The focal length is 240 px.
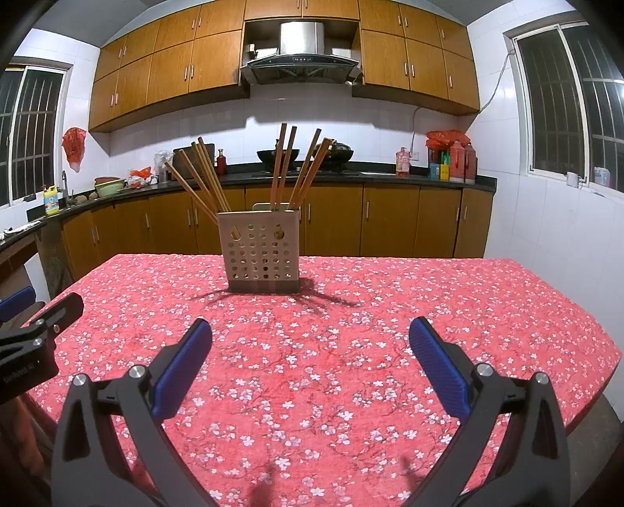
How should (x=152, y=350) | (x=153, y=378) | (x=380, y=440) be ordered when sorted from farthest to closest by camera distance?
(x=152, y=350)
(x=380, y=440)
(x=153, y=378)

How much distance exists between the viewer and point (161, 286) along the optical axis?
0.410m

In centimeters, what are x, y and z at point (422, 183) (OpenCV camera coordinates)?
(77.8, -49.7, 149.2)

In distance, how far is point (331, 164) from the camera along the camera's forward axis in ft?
5.480

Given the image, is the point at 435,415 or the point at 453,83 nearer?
the point at 435,415

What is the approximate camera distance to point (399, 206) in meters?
1.547

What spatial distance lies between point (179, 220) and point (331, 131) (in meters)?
1.418

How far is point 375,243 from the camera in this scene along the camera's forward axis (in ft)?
5.352

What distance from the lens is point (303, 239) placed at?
159.5 centimetres

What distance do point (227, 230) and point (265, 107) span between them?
1.877 m

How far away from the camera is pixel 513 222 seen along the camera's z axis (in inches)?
52.77

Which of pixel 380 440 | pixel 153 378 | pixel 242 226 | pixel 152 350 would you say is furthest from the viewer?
pixel 242 226

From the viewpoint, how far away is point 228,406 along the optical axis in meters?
0.193

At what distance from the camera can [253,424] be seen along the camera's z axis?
0.583ft

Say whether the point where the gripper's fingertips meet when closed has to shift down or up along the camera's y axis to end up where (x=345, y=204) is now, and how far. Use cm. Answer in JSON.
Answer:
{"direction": "up", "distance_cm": 36.1}

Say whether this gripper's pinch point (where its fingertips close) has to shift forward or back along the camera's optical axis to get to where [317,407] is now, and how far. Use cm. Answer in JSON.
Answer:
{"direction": "forward", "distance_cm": 7.1}

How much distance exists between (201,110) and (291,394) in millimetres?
2302

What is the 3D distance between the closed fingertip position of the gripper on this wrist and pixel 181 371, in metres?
0.075

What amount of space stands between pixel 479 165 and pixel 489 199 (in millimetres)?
368

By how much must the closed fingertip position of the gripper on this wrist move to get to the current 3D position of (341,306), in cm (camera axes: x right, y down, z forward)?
(4.8, 4.6, 24.3)

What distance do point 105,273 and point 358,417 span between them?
630 mm

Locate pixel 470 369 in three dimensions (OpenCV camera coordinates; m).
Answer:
(0.059, 0.042, 0.067)

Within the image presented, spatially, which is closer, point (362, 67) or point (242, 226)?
point (242, 226)

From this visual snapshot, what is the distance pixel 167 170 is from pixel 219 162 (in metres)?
0.526

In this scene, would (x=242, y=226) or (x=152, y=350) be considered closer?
(x=152, y=350)

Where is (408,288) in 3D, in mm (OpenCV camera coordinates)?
(184, 64, 425)

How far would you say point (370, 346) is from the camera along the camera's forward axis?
0.285m
